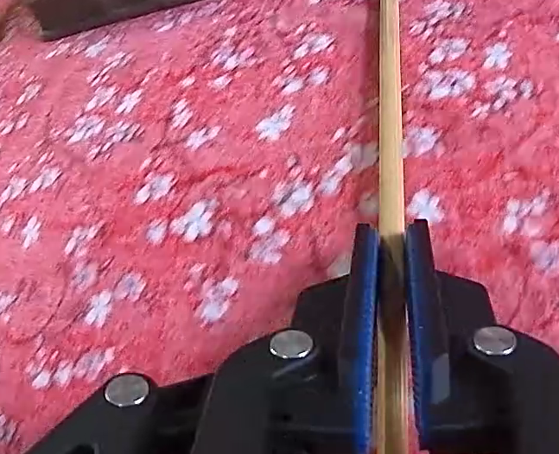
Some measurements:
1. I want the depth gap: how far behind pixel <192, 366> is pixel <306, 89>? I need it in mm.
I'd say 30 mm.
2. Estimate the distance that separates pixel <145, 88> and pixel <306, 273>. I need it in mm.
97 mm or so.
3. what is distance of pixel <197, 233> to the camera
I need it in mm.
I'd estimate 150 mm.
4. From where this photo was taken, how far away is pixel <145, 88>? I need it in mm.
About 186 mm.
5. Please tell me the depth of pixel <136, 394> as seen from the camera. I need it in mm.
It's 74 mm away.
